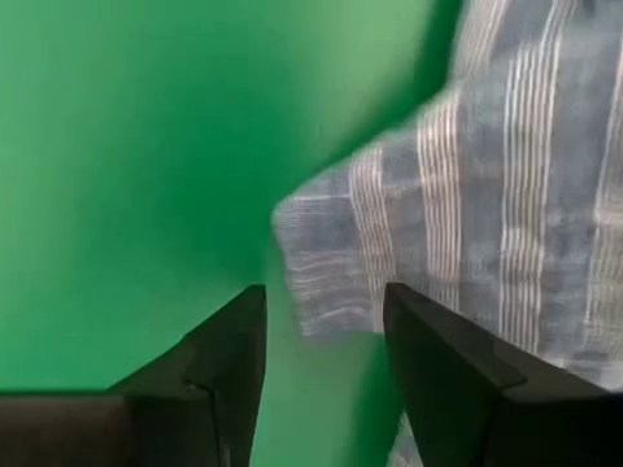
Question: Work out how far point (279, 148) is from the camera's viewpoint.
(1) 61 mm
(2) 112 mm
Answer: (2) 112 mm

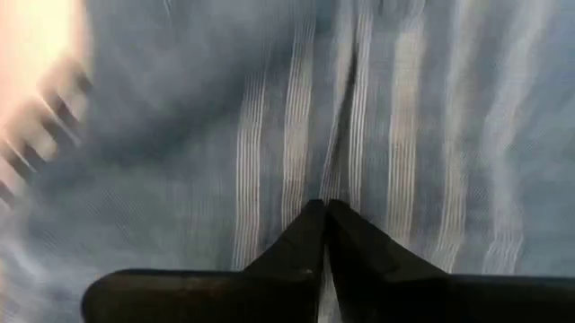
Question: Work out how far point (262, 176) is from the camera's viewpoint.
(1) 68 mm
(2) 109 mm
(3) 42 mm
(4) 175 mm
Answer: (2) 109 mm

